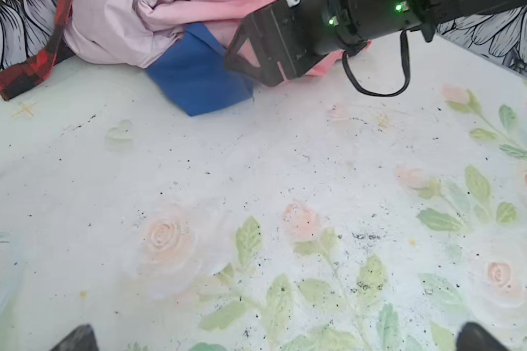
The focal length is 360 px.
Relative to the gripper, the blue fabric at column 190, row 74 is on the left.
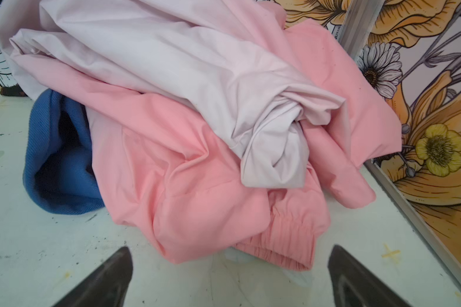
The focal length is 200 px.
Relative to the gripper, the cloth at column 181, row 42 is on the left.
